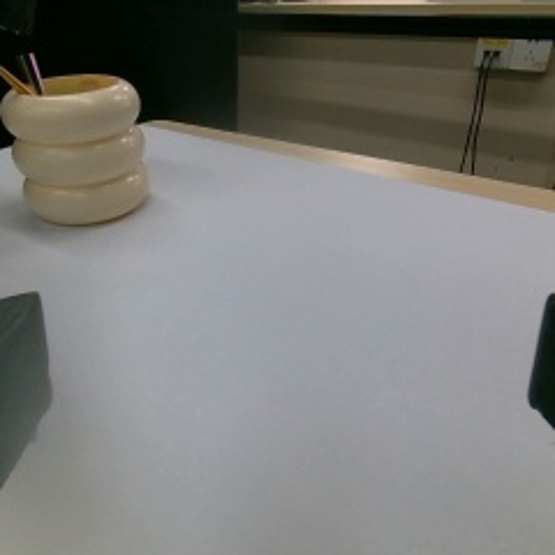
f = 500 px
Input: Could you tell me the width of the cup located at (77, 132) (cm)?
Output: 9.6cm wide.
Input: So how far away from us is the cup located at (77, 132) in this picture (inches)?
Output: 14.0in, roughly.
